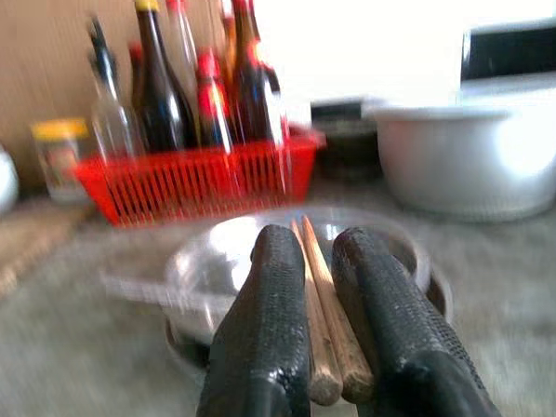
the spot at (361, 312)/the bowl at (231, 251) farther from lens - the bowl at (231, 251)
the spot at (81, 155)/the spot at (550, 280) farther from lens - the spot at (81, 155)
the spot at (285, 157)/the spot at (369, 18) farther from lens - the spot at (369, 18)
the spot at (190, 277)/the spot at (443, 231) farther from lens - the spot at (443, 231)
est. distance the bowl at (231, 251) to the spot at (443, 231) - 21.9 cm
